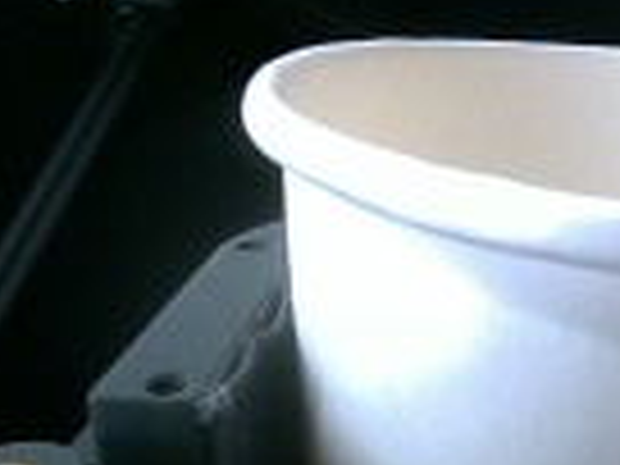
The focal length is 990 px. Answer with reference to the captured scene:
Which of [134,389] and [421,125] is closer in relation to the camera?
[134,389]

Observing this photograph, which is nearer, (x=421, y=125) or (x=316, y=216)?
(x=316, y=216)

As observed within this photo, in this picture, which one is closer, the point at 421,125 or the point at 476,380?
the point at 476,380

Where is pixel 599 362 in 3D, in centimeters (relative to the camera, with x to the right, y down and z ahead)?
(1.7, 0.8, 5.7)

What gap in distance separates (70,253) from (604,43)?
80.3 cm

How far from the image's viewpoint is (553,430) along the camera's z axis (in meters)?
0.060

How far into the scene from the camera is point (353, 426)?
73 millimetres

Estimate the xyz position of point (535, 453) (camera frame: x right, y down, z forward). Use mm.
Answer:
(14, 14, 62)

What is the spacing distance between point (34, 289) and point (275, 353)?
53.37 inches

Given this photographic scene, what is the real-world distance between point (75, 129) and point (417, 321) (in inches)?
52.29

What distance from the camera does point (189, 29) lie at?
56.76 inches

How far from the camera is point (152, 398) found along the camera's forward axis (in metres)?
0.074

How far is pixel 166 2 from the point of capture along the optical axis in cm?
142.3

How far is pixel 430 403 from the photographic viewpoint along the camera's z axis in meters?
0.065

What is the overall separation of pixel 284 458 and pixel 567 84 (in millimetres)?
62

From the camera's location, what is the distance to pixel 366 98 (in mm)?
99

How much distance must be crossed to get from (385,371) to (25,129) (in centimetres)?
146.2

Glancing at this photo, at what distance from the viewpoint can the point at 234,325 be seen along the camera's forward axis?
0.084 meters

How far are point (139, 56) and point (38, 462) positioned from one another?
137.6cm

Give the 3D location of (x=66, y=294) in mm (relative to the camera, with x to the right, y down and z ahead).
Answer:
(-303, 80, 1407)

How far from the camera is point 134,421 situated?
0.245ft
